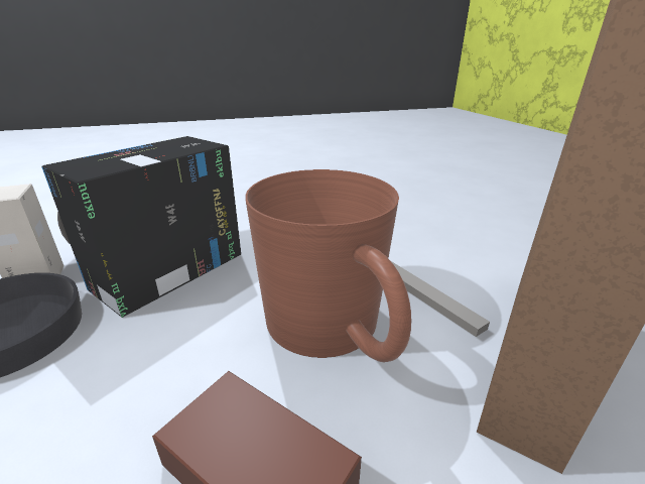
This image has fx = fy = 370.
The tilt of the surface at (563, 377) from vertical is 0°.
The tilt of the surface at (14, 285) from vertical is 7°.
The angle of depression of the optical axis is 29°.
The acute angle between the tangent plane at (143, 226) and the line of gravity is 0°.
